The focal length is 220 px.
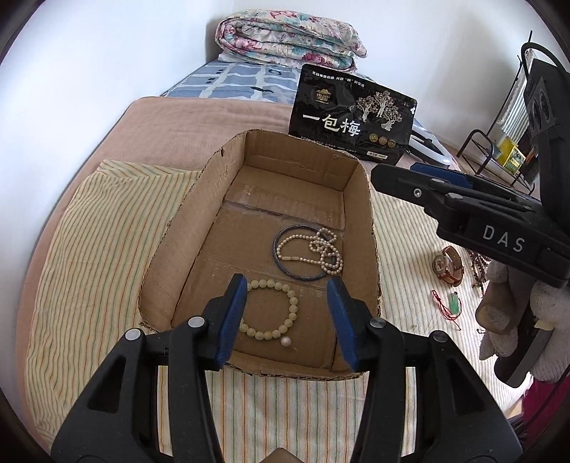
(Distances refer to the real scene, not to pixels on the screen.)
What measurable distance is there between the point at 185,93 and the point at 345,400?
29.00 inches

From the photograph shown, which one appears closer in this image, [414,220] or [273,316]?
[273,316]

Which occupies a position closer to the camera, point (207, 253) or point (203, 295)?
point (203, 295)

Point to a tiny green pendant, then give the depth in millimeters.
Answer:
[453, 306], 227 millimeters

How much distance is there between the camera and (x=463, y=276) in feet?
0.867

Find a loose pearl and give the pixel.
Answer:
(286, 342)

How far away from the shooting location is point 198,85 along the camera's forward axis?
580mm

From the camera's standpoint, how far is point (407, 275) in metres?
0.249

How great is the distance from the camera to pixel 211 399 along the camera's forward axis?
0.136m

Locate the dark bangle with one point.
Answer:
[281,266]

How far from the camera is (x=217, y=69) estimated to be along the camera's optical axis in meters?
0.741

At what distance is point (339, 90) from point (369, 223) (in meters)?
0.264

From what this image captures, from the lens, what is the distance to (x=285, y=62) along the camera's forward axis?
865 millimetres

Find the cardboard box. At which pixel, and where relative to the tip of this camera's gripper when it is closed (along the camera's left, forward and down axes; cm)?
(369,228), offset (-8.3, 7.8, -3.1)

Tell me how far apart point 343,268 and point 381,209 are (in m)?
0.138

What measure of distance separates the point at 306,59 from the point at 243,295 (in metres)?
1.137

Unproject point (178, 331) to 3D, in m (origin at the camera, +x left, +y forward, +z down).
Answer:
(0.040, 0.068, 0.040)

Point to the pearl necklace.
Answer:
(321, 253)

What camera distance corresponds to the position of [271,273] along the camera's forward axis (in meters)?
0.219

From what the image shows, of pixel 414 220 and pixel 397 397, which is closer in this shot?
pixel 397 397

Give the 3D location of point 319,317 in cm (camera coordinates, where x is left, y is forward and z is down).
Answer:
(-3.2, 19.6, 8.9)

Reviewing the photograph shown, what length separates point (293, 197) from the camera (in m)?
0.285

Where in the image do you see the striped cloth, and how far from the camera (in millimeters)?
(107, 228), 203 millimeters
